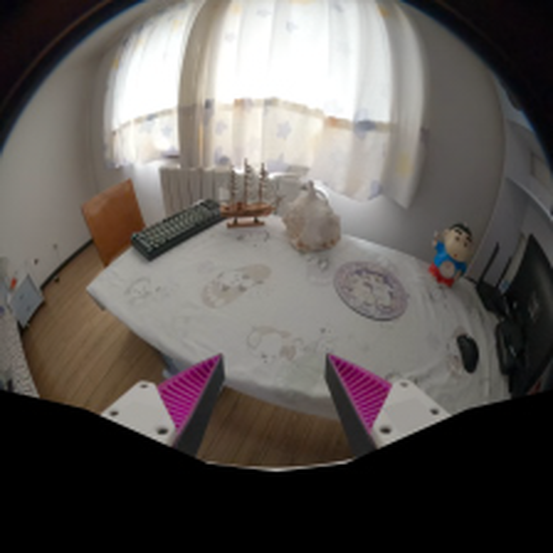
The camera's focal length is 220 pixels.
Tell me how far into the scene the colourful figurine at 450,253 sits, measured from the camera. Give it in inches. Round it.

20in

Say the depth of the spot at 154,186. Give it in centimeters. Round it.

126cm

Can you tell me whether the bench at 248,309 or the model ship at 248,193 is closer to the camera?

the bench

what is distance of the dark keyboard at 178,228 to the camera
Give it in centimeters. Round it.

63cm

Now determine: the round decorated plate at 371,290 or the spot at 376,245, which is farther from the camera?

the spot at 376,245

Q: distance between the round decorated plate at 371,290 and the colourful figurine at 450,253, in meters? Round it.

0.31m

